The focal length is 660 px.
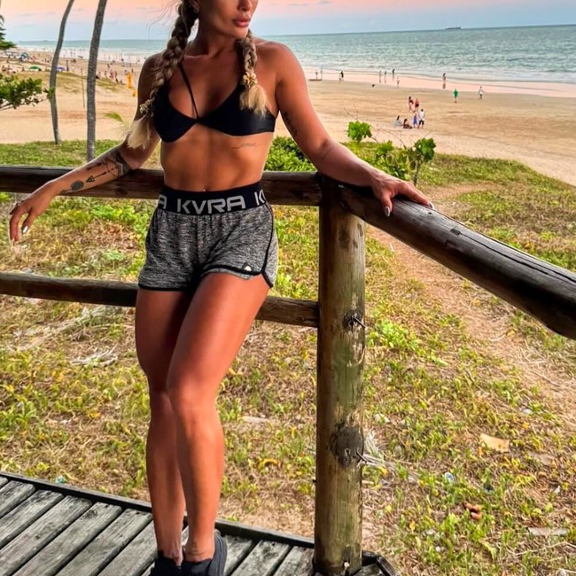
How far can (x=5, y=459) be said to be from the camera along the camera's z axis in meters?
3.74

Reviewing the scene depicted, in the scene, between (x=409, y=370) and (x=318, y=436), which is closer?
(x=318, y=436)

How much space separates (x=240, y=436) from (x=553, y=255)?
4.82 metres

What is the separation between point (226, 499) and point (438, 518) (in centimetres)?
108

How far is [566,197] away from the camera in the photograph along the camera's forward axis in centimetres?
1164

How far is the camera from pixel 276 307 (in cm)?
212

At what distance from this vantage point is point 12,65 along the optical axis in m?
47.5

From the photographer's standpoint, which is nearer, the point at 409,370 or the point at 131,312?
the point at 409,370

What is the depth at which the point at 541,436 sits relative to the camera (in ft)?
13.6

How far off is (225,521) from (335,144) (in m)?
1.36

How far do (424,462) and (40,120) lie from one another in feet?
80.9

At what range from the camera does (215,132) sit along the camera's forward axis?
1744 millimetres

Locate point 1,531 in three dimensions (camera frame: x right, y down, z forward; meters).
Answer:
(-1.00, 0.84, 2.40)

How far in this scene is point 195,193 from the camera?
1.79 metres

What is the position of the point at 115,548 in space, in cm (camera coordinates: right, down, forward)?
(-57, 86, 229)

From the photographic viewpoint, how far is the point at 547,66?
178ft

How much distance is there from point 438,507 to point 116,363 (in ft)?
8.38

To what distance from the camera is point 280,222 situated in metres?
8.30

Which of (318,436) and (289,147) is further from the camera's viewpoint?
(289,147)

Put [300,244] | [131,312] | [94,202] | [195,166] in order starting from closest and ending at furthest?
[195,166] < [131,312] < [300,244] < [94,202]

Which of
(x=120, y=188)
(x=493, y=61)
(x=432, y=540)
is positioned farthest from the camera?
(x=493, y=61)

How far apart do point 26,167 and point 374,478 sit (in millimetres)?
2465

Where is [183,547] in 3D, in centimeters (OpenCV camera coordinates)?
(-31, 77, 205)
